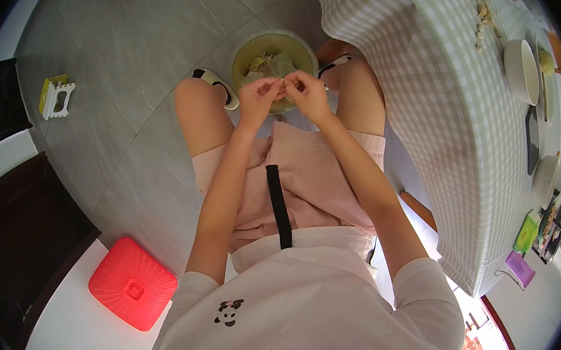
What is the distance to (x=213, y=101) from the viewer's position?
40.2cm

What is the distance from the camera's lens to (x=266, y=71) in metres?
0.708

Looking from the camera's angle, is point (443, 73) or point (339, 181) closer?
point (443, 73)

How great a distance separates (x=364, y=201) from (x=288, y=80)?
0.881ft

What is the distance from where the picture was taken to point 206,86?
0.419 m

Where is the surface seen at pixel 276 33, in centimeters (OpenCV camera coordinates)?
(-0.9, -41.8, 50.1)

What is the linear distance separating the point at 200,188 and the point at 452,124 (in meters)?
0.488

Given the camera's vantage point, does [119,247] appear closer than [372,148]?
No

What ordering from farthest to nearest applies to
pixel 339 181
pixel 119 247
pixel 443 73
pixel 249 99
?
pixel 119 247
pixel 339 181
pixel 249 99
pixel 443 73

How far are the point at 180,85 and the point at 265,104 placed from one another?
18.6cm

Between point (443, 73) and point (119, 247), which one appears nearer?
point (443, 73)

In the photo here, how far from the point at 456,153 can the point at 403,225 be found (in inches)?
6.14

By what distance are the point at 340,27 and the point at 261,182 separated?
0.332 m

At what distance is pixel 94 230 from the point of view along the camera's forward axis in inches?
39.32

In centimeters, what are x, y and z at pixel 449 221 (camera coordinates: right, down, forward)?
(46.0, 12.1, 40.6)

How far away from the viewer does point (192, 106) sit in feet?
1.172

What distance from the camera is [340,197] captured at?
0.391m

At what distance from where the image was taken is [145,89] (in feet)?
2.499

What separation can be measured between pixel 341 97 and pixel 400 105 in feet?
0.482

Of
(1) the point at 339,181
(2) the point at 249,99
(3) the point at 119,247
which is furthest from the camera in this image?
(3) the point at 119,247

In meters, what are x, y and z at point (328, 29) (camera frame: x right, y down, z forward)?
(0.090, -0.267, 0.300)

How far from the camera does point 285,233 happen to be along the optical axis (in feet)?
1.228

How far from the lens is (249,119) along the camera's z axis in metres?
0.357
